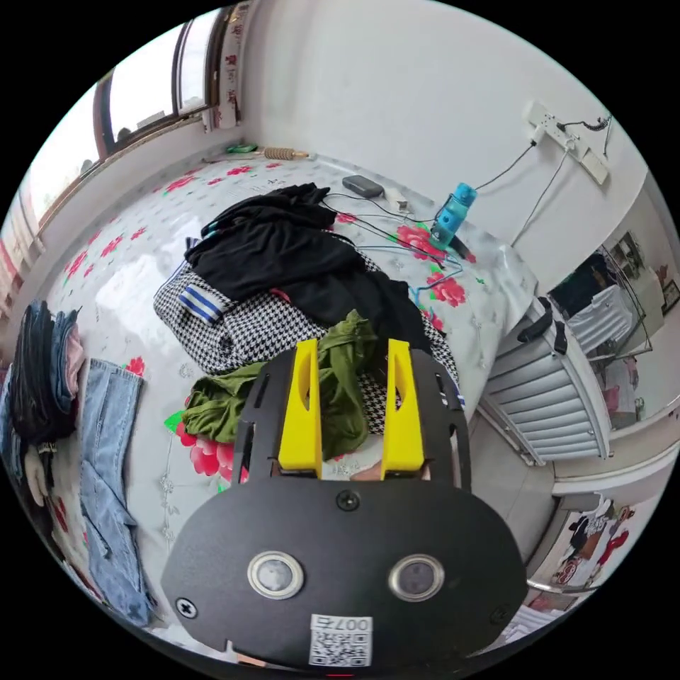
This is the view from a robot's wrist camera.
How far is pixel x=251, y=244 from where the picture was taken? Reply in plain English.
The camera is separated from pixel x=251, y=244 by 35.3 centimetres.
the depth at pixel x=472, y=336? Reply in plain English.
The distance from the camera to pixel x=472, y=336 is 44.5 centimetres.
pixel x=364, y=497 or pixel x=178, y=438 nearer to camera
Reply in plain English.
Of pixel x=364, y=497 and pixel x=178, y=438, nearest the camera position is pixel x=364, y=497.
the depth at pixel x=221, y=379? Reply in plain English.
Along the camera's viewing axis, pixel x=221, y=379 is 27.3 centimetres out.
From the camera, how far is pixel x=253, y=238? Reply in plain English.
The camera is separated from pixel x=253, y=238 by 36.1 centimetres.
